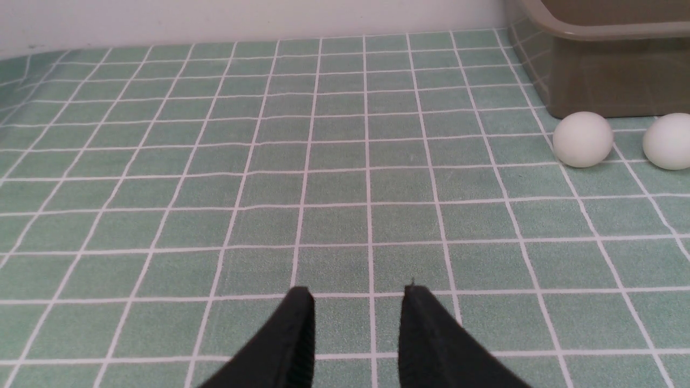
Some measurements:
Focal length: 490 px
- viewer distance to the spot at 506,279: 28 cm
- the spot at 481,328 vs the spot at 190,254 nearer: The spot at 481,328
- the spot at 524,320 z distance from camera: 26 cm
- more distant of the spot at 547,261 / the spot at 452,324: The spot at 547,261
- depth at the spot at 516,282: 28 cm
